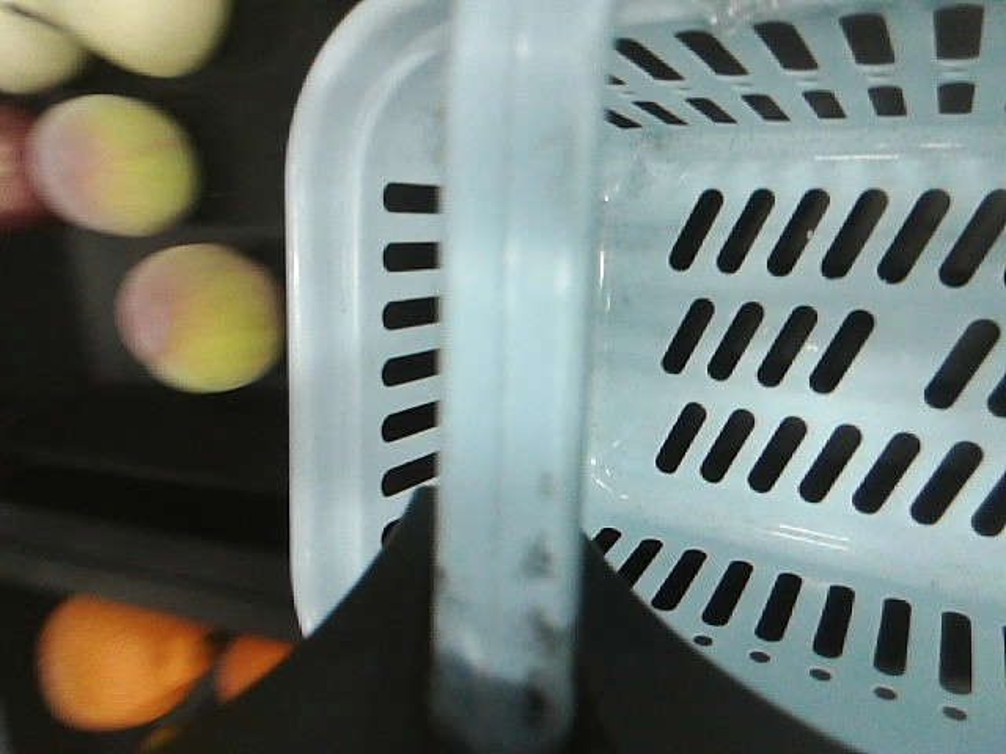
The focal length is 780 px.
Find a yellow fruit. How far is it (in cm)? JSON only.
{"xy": [197, 307], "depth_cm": 38.6}
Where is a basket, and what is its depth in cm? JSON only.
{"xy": [794, 470], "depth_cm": 28.4}
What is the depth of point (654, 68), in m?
0.202
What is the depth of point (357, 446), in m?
0.225
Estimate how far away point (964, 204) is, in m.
0.250
